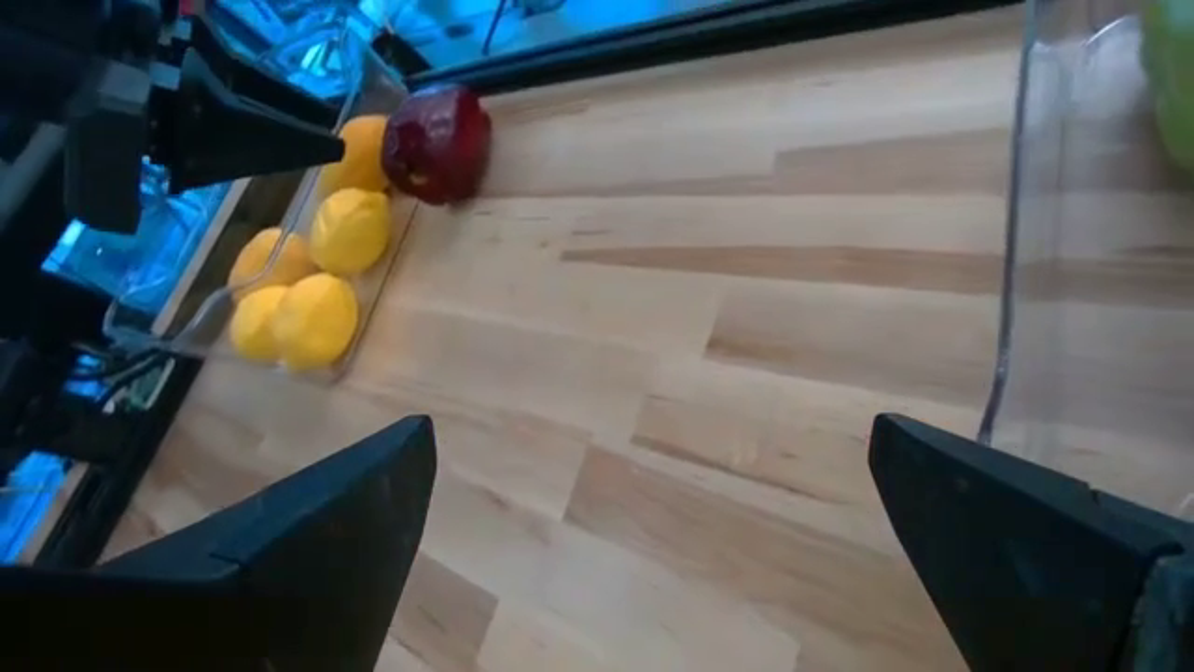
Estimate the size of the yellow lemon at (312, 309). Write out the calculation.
Real size ~ 6.2 cm
Edges: (305, 279), (326, 364)
Apparent size = sqrt((326 - 305)**2 + (364 - 279)**2) = 88 px
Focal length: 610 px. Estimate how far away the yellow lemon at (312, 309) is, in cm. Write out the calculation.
Distance from the camera = focal length * real size / apparent size = 610 * 6.2 / 88 = 43.0 cm
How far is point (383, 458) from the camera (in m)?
0.087
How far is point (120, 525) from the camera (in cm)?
53.1
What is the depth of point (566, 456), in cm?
30.0
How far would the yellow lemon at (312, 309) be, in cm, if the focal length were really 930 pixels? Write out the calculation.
Distance from the camera = focal length * real size / apparent size = 930 * 6.2 / 88 = 65.5 cm
